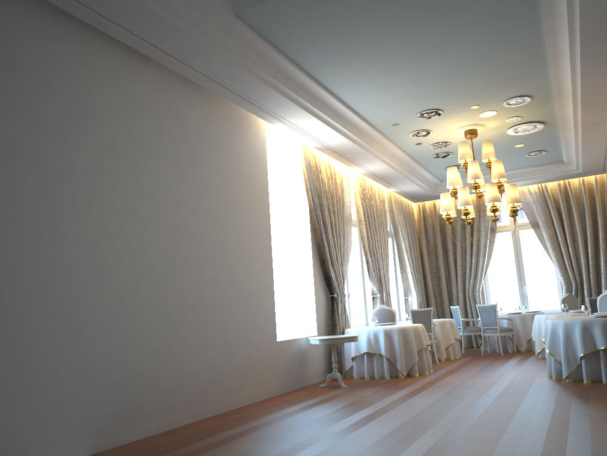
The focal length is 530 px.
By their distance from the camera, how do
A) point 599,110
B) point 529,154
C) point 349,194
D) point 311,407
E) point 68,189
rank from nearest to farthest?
point 68,189 < point 311,407 < point 599,110 < point 349,194 < point 529,154

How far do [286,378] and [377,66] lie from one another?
4.68 m

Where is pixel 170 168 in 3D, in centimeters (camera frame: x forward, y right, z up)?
(632, -158, 71)

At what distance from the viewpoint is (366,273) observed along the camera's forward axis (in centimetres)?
1188

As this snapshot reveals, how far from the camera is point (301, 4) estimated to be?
5.55 metres

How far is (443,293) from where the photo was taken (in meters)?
14.4

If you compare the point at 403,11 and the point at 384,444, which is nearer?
the point at 384,444

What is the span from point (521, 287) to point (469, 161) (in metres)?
6.17

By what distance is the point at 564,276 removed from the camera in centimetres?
1307

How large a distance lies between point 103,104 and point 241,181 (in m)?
2.52

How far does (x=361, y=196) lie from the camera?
38.3 ft

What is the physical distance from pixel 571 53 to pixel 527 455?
4.98m

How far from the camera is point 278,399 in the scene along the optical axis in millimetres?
7336

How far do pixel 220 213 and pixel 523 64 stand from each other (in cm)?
461

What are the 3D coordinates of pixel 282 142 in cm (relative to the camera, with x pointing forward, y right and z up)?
(913, -36, 146)

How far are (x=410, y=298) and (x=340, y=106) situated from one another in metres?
7.04

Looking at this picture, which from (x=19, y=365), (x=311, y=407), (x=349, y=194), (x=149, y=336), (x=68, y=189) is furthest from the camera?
(x=349, y=194)

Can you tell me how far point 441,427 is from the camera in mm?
5035

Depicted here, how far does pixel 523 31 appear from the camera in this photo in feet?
21.0

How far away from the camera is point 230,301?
23.1 feet

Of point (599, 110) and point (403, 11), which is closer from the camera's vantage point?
point (403, 11)

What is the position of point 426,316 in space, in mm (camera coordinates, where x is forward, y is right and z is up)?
(10716, 2475, -1775)
